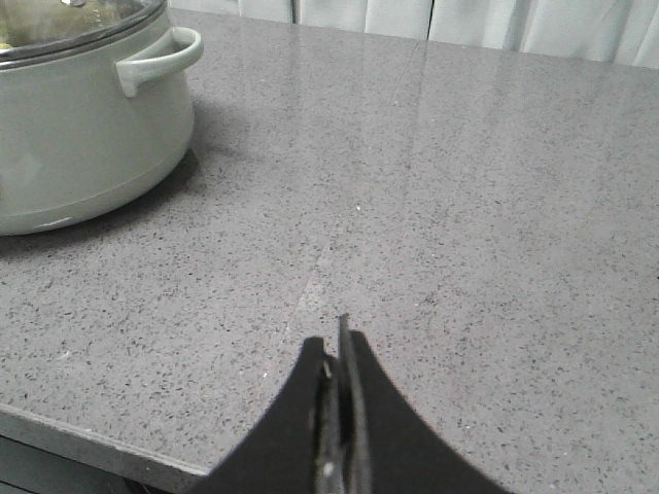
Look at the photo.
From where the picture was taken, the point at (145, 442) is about 27 centimeters away.
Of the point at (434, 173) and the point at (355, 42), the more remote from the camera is the point at (355, 42).
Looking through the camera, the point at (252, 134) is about 51 centimeters away.
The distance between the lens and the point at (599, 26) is 65 centimeters.
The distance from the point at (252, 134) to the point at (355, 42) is 28 centimeters.
